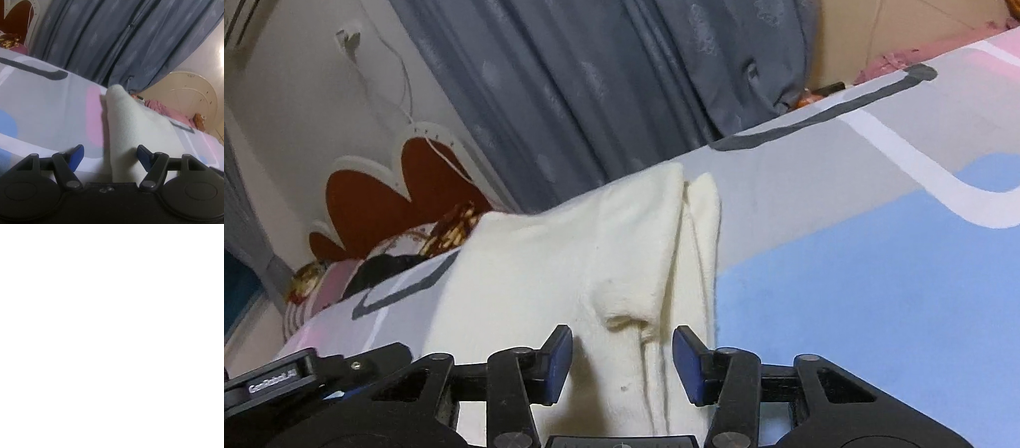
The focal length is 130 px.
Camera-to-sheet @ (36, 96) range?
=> Around 17.4 centimeters.
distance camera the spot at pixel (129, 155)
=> It's 14.6 centimeters away.
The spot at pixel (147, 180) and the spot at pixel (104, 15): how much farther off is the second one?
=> 72.7 centimeters farther.
